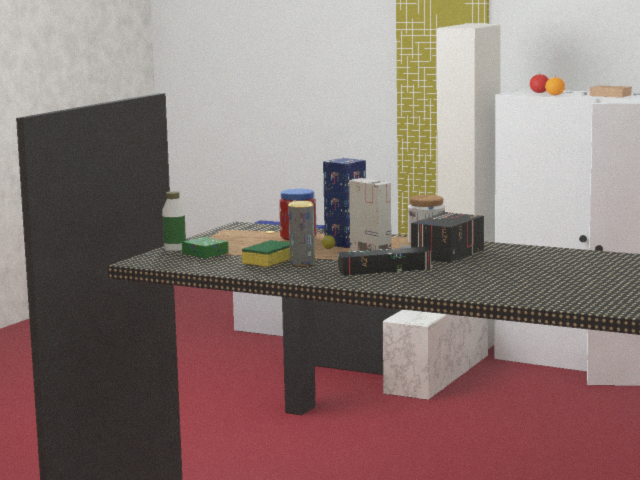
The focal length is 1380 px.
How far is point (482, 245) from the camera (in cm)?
303.4
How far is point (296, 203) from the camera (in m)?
2.91
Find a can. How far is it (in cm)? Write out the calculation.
Location: (301, 233)
Edges: (302, 201), (302, 266)
Apparent size = 266 - 201 = 65 px
Real size ≈ 13.8 cm
Distance = focal length * real size / apparent size = 1380 * 13.8 / 65 = 293.0 cm
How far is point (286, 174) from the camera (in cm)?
620.4
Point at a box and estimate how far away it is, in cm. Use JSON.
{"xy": [449, 235], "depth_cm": 291.3}
